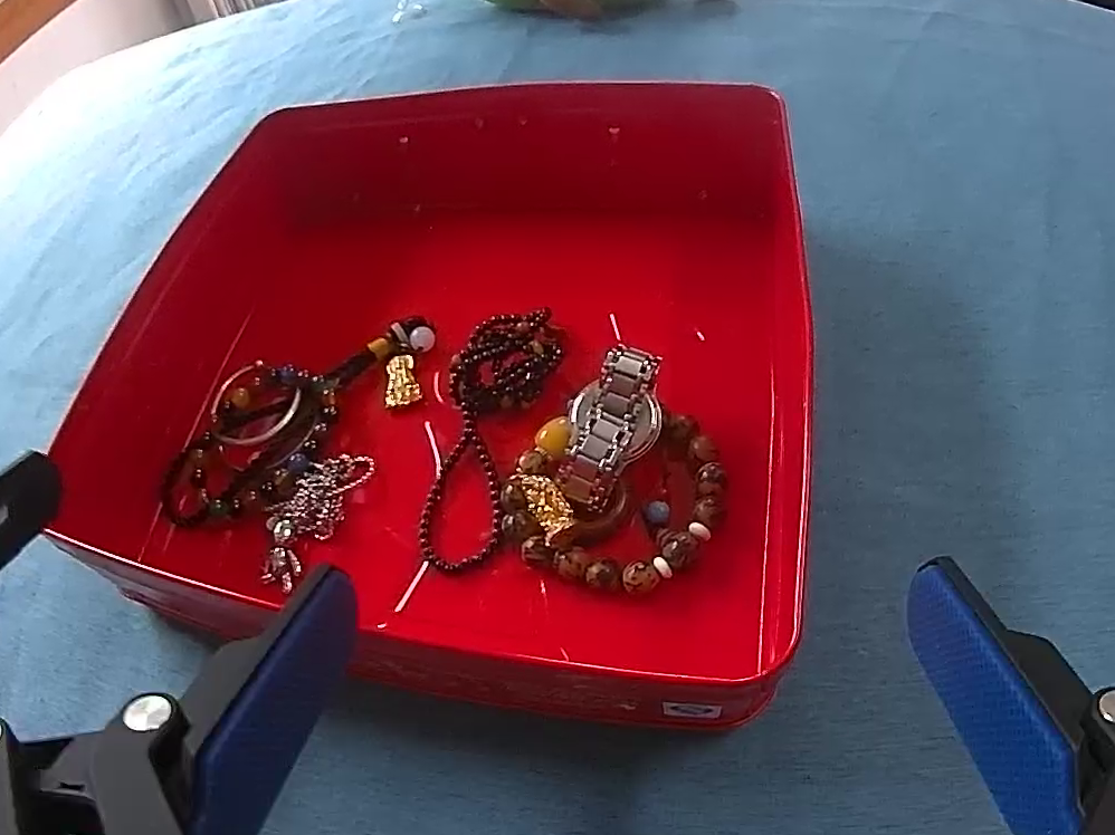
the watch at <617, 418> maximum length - 5.4 cm.
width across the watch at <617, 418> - 3.0 cm.
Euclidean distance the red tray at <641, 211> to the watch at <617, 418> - 13.1 cm.
